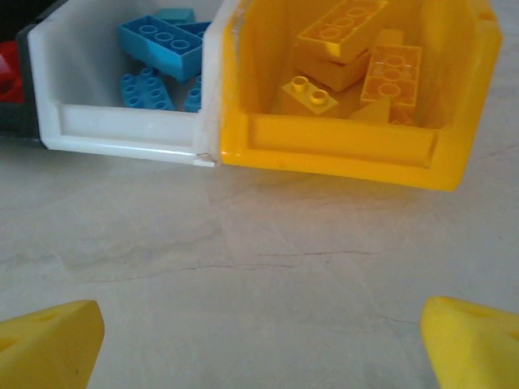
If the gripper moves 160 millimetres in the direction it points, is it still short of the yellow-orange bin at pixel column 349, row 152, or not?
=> No
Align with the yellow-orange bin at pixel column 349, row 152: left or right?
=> Right
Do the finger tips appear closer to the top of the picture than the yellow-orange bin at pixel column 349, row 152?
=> No
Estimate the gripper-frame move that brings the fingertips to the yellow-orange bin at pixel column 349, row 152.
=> Right 44 millimetres, up 22 millimetres and forward 83 millimetres
